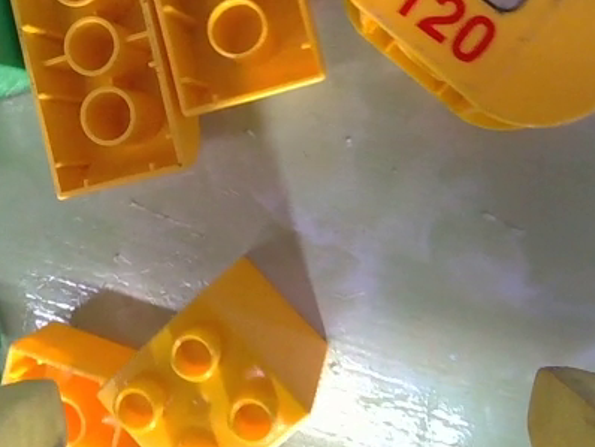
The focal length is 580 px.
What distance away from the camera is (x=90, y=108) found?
0.13 metres

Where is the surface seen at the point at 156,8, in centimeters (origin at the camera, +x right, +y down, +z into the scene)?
(-3.1, -4.7, 12.2)

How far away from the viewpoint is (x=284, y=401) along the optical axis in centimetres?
11.4

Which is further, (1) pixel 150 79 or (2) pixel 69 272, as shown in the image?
(2) pixel 69 272

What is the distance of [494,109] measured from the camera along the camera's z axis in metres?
0.11

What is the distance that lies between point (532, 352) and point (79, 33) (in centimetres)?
13.0

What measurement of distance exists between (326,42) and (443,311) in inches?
2.84

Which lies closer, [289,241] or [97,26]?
[97,26]

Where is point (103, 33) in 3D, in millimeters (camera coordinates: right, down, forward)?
(-44, -43, 128)

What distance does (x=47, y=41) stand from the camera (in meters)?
0.13

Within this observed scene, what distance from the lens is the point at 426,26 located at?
0.351ft

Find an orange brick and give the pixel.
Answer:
(207, 390)

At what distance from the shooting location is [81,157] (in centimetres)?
13.2

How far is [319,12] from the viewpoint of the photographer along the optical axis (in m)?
0.14

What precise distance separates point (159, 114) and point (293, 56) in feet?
0.11

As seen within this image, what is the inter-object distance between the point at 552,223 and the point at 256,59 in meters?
0.08

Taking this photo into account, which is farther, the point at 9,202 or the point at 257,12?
the point at 9,202

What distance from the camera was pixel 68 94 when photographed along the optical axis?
5.24 inches
